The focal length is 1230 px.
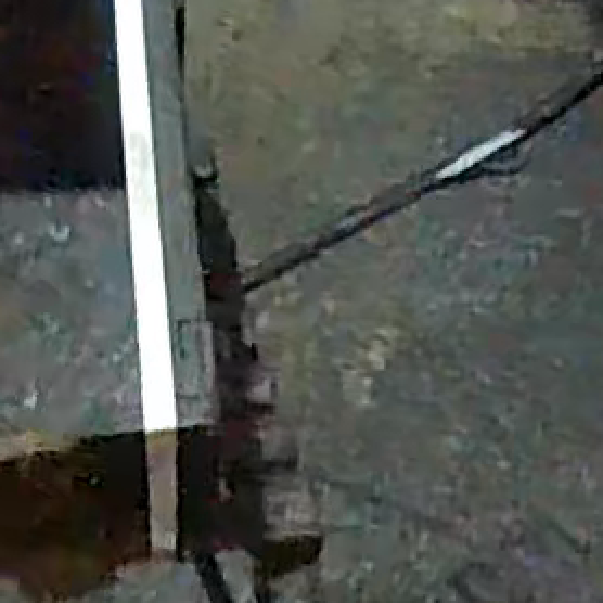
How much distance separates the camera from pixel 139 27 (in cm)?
51.6

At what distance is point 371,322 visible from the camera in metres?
1.42

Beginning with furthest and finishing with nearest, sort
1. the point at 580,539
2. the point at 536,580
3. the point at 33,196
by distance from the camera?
the point at 580,539
the point at 536,580
the point at 33,196

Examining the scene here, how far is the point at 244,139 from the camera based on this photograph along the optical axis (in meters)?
1.50

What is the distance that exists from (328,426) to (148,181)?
912 millimetres

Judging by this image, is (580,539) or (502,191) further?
(502,191)

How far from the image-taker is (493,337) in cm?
140.0

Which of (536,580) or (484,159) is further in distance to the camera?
(484,159)

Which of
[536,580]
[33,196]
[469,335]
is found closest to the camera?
[33,196]

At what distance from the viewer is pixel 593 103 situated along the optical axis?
1.52 meters

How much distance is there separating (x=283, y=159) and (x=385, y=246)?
0.17 m

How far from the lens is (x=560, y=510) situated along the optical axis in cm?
128.6

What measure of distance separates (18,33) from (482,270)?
0.90 m

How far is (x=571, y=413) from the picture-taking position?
135.2cm

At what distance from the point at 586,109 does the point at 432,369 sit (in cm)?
40.1

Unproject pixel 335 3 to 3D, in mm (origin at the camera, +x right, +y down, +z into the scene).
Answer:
(45, -399, 1626)

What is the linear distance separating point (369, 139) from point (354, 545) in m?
0.50

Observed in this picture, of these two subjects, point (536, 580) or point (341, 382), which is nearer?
point (536, 580)

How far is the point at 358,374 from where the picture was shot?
138.8 cm

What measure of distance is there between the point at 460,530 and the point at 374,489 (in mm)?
102

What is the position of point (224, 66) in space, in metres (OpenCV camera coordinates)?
(-0.097, -0.295, 1.535)

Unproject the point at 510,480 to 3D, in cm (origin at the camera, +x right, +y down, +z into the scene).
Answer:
(22.4, 19.1, 132.2)

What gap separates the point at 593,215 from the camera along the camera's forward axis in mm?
1480
